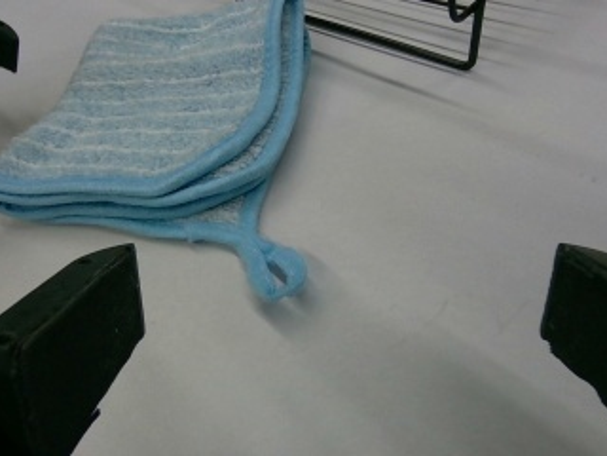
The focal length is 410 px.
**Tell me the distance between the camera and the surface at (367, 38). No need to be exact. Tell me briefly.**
10 inches or so.

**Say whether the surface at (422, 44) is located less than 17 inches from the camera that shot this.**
Yes.

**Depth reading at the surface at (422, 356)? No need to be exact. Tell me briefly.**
I'd estimate 5 inches.

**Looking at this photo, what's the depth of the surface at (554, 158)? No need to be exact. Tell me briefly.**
Roughly 7 inches.

